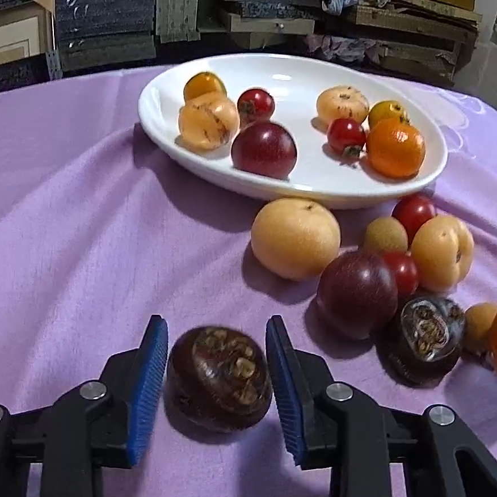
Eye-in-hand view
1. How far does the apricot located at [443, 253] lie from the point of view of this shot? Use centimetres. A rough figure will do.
approximately 16 cm
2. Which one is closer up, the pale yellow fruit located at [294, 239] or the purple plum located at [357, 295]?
the purple plum
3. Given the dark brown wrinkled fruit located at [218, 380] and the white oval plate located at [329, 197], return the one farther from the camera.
the white oval plate
